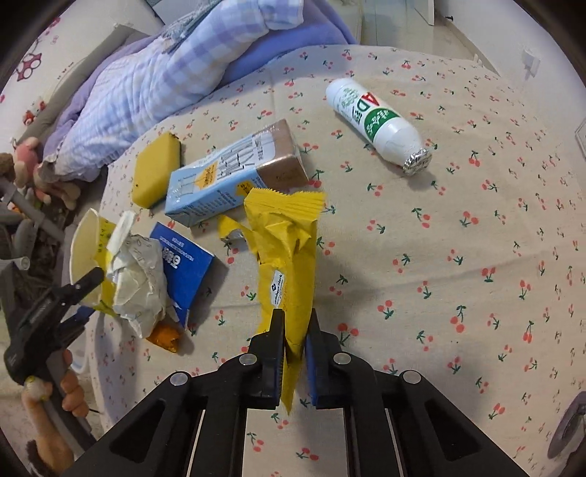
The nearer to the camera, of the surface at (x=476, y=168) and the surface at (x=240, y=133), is the surface at (x=476, y=168).
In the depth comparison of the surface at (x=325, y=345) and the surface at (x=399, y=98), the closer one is the surface at (x=325, y=345).
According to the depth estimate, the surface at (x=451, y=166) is 146 millimeters from the camera.
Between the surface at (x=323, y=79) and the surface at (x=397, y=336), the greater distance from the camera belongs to the surface at (x=323, y=79).
